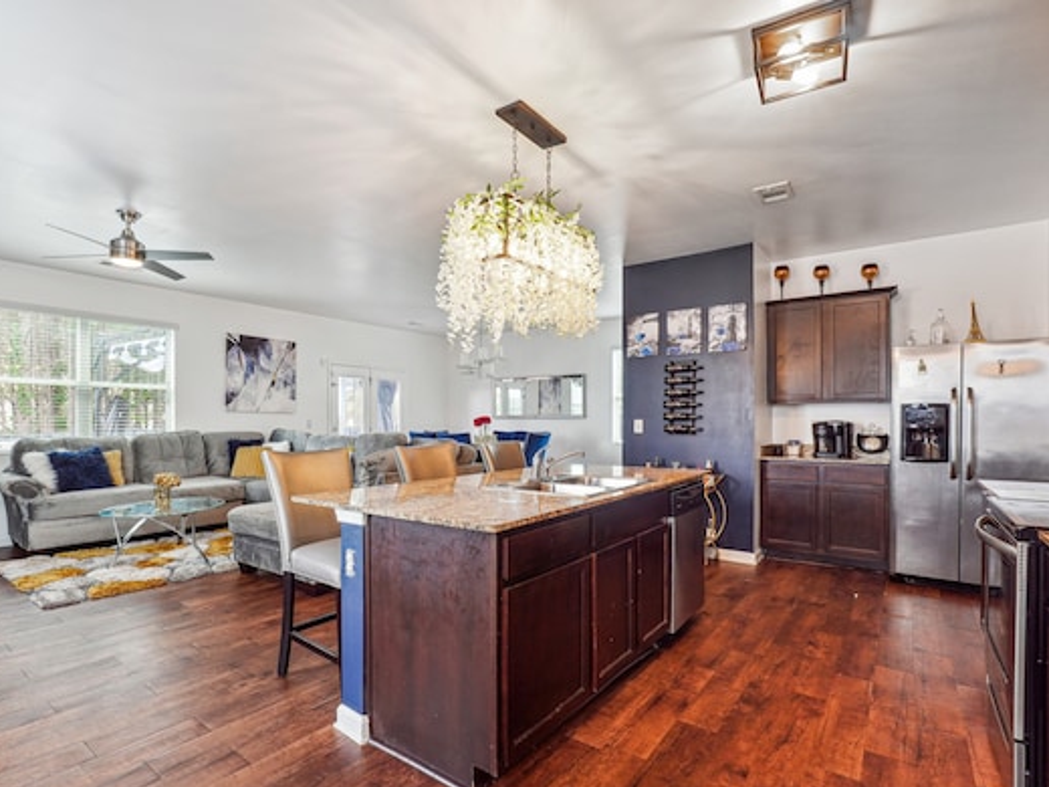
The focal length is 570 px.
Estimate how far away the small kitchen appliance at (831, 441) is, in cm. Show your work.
Endpoints: (813, 439), (852, 439)
Actual size: about 31.8 cm
Size in pixels = 852 - 813 = 39 px
Distance = focal length * actual size / size in pixels = 570 * 31.8 / 39 = 464.8 cm
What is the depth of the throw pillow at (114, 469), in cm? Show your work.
Endpoints: (112, 449), (116, 486)
Actual size: about 36.2 cm
Size in pixels = sqrt((116 - 112)^2 + (486 - 449)^2) = 37 px
Distance = focal length * actual size / size in pixels = 570 * 36.2 / 37 = 557.7 cm
